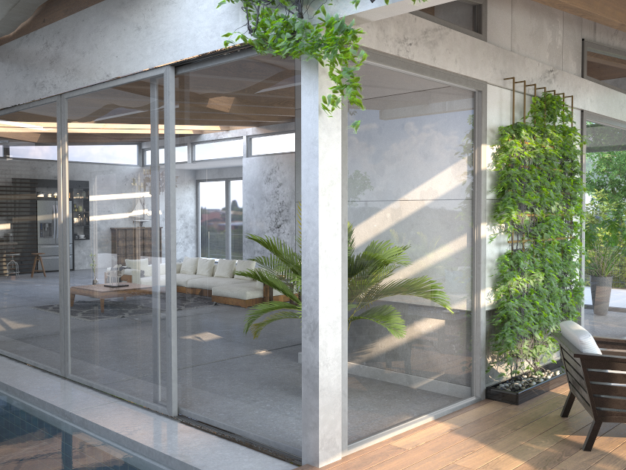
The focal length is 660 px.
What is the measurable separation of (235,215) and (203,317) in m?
0.87

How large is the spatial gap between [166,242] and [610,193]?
5.18m

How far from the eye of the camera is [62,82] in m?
6.34

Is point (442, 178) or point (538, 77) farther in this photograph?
point (538, 77)

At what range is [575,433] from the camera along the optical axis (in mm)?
4632

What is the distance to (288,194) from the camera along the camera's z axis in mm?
4329

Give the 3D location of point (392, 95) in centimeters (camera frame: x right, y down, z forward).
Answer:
(55, -97, 459)

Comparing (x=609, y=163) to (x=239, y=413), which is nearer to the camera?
(x=239, y=413)

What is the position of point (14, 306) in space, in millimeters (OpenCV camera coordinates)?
(-3240, 771, 7291)

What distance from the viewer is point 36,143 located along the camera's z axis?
6795 mm

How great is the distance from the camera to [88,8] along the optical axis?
234 inches

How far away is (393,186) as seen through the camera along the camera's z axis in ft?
15.2

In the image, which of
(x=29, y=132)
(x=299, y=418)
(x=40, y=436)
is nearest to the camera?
(x=299, y=418)

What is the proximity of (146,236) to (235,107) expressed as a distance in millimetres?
1397

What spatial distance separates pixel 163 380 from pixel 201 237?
1214 millimetres

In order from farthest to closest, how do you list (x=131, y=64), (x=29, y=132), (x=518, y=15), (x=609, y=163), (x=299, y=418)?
1. (x=609, y=163)
2. (x=29, y=132)
3. (x=518, y=15)
4. (x=131, y=64)
5. (x=299, y=418)

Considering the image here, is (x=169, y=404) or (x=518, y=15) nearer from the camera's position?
(x=169, y=404)

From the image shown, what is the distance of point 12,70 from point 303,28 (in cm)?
443

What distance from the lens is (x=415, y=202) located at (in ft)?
15.8

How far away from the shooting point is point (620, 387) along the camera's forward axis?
423 centimetres

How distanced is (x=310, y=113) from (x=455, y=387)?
2587mm

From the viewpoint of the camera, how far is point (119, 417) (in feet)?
17.1

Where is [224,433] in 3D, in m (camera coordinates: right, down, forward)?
(-0.63, 1.43, 4.77)
